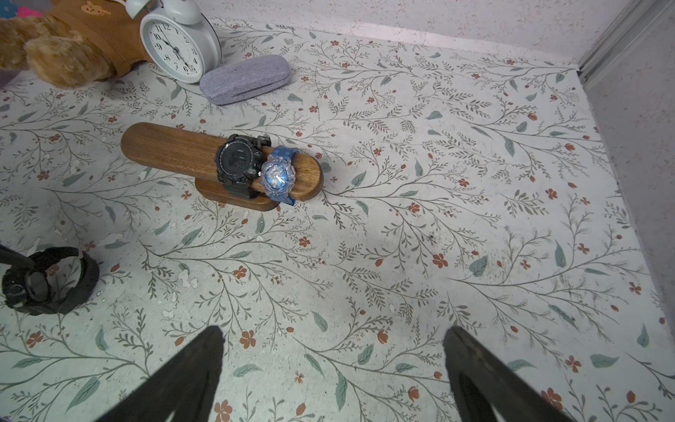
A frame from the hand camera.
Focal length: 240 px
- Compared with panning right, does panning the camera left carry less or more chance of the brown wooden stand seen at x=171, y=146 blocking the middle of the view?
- more
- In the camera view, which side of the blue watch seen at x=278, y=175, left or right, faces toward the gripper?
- right
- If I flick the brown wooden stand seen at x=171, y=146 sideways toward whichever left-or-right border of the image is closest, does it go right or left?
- left
